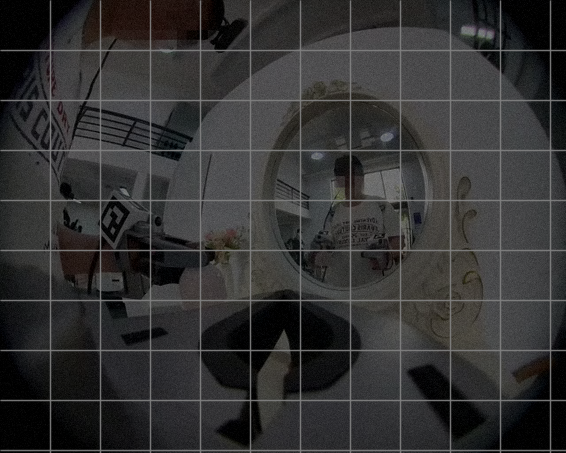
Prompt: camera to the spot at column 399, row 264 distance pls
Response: 216mm

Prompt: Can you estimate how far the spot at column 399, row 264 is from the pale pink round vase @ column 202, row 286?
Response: 360mm

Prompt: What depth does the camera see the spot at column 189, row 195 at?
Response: 950mm

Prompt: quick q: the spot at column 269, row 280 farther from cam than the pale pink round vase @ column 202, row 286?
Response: Yes

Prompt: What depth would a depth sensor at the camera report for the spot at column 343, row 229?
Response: 327mm

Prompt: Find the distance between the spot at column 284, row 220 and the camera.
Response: 443mm

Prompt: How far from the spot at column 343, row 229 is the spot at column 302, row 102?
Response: 459mm

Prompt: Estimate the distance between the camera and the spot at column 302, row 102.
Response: 374mm

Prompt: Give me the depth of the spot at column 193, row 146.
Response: 953mm

